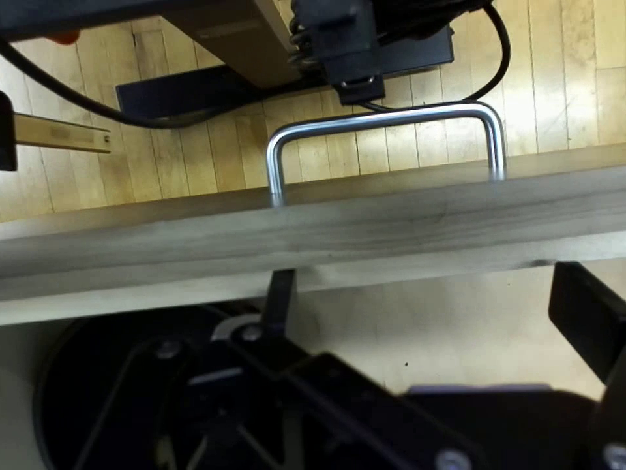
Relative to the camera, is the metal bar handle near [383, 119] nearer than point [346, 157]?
Yes

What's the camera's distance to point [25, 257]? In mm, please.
157 mm

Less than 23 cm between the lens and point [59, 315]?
Yes

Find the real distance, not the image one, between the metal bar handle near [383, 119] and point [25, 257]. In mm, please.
145 mm

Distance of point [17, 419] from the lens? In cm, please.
21.3 cm

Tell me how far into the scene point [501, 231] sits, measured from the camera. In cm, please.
14.3 cm

